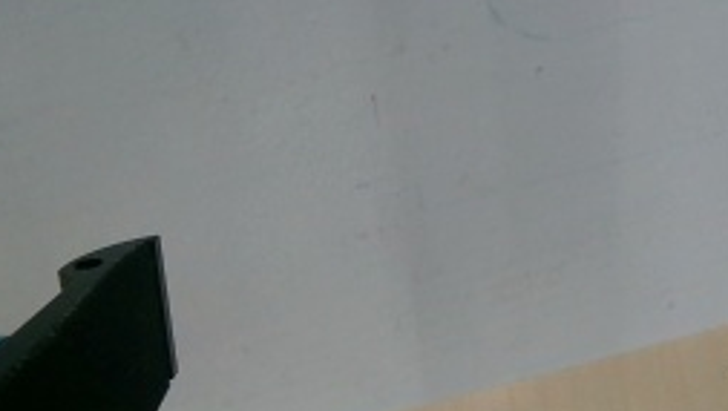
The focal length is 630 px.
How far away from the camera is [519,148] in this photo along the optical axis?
0.333 meters

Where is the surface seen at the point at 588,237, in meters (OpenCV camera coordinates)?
(0.129, 0.018, 0.354)

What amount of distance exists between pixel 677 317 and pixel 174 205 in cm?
30.4

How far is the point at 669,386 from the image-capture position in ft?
1.367

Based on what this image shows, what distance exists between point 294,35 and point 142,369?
23.3 cm

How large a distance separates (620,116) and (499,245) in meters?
0.096

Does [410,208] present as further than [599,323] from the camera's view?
No

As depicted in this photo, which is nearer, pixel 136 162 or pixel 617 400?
pixel 136 162

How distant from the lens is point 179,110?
0.305 metres

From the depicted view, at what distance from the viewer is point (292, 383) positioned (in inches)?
14.20

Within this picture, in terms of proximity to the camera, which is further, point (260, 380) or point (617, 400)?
point (617, 400)

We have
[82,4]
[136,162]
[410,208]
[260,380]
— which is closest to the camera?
[82,4]

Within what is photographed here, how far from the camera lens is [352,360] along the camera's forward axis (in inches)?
14.21

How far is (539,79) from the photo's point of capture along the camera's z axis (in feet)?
1.058

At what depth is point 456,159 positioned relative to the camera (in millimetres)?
331

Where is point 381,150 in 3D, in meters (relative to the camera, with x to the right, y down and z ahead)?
(0.009, -0.028, 0.324)

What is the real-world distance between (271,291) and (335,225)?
0.166 ft

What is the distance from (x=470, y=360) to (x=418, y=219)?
3.83 inches

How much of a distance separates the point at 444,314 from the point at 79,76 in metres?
0.225

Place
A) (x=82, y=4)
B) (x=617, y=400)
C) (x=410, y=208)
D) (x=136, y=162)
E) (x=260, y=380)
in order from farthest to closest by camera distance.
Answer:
(x=617, y=400) > (x=260, y=380) > (x=410, y=208) > (x=136, y=162) > (x=82, y=4)

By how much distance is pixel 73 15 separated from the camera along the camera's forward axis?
28.5 cm

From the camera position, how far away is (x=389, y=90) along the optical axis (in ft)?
1.034

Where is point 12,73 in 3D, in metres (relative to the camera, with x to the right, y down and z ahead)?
(-0.158, -0.060, 0.289)
